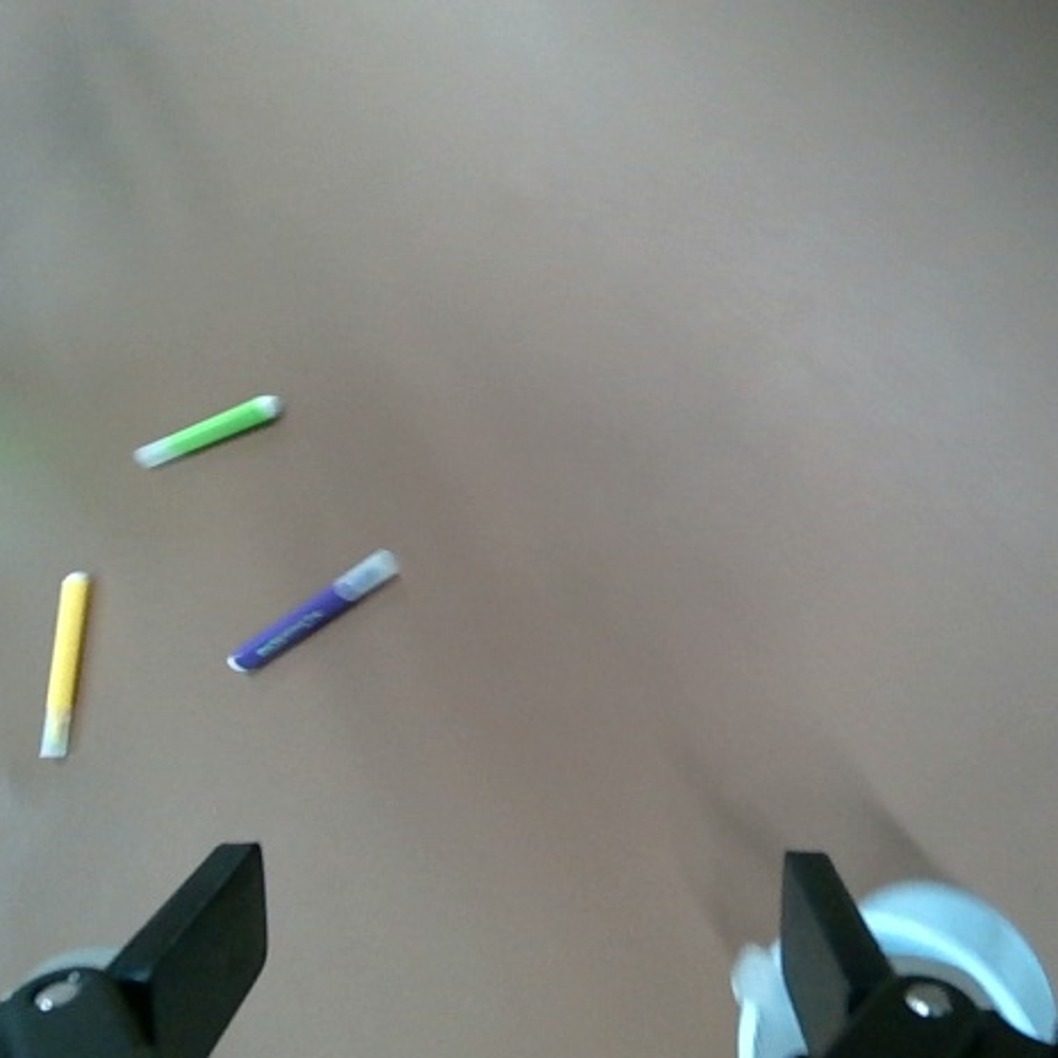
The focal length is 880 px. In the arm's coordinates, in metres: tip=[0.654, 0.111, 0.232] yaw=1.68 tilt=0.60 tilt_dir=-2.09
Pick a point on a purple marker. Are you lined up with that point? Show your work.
Purple marker: pixel (374, 569)
Spot straight below the gripper: (834, 801)
Gap right in the image ≈ -0.250 m
Gap up in the image ≈ 0.124 m
Image right, in the arm's axes = (cos(yaw), sin(yaw)) = (cos(1.68), sin(1.68)) = (-0.109, 0.994)
Image up, in the arm's axes = (-sin(yaw), cos(yaw)) = (-0.994, -0.109)
Move = gap right × image right + gap up × image up = -0.250 × (-0.109, 0.994) + 0.124 × (-0.994, -0.109) = (-0.096, -0.262) m
Goal = tip + move = (0.654, 0.111) + (-0.096, -0.262) = (0.558, -0.151) m
Length of the move = √((-0.096)² + (-0.262)²) = 0.279 m
Lined up (within 0.02 m)? 0.279 ≥ 0.02, so no
